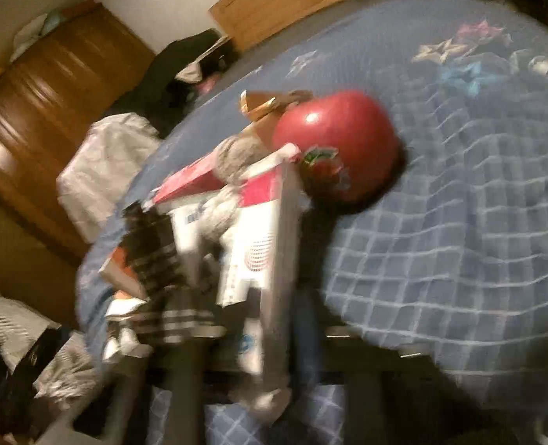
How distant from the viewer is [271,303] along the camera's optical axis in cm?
9.7

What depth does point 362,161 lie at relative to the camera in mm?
126

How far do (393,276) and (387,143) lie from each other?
7.7 cm

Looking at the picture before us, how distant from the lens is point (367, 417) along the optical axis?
41 mm

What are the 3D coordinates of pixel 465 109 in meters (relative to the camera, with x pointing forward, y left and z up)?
(0.125, -0.146, 0.086)

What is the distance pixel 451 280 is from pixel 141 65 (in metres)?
2.67

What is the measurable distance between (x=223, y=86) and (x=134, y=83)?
1.36 meters

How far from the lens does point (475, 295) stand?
0.242ft

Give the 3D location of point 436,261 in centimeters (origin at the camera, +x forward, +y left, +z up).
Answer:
(9.8, -8.0, -1.9)

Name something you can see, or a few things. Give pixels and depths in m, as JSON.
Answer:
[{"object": "dark checked cloth", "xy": [158, 270], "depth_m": 0.122}, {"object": "red rounded packet", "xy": [337, 149], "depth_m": 0.125}]

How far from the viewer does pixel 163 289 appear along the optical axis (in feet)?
0.39

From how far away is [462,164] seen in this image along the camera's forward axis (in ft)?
0.36

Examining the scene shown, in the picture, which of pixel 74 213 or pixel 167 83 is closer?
pixel 74 213

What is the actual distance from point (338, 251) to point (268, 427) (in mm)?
113

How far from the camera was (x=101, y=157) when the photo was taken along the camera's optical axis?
1170 millimetres

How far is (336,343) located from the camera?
0.237 feet

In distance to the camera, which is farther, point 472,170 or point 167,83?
point 167,83

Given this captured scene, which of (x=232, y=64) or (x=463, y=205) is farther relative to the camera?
(x=232, y=64)
